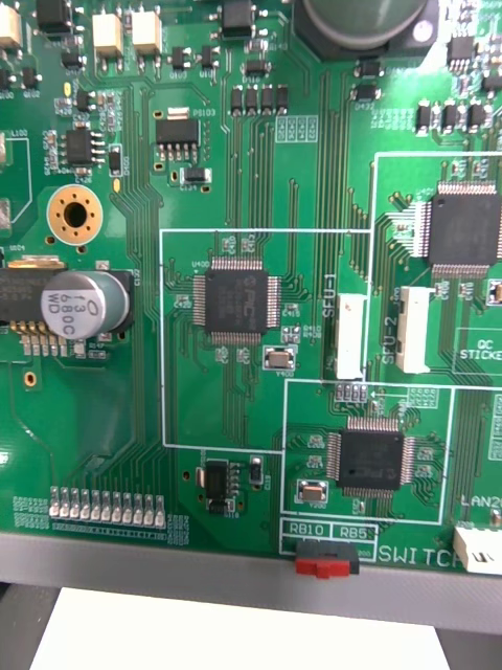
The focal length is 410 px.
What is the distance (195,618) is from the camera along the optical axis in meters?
0.24

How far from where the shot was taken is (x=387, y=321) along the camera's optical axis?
63mm

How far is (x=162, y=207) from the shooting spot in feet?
0.21

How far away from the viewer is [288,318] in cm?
6.5

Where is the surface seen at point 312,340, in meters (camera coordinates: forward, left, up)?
(0.065, -0.011, -0.001)

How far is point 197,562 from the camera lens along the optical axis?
7.4 cm

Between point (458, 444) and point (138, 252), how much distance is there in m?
0.06

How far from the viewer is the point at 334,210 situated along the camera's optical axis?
62mm

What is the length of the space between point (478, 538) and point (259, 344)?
47mm

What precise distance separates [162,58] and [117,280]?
0.03m

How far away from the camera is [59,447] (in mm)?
73

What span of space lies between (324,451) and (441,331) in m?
0.03

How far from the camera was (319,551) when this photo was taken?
0.221 feet

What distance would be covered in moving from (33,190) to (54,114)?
0.040 feet

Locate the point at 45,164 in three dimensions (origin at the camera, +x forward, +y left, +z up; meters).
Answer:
(0.066, 0.032, 0.028)

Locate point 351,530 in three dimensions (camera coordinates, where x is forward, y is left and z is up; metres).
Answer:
(0.069, -0.018, -0.033)

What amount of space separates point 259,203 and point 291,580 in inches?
2.53

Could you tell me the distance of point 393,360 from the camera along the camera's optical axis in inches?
2.51
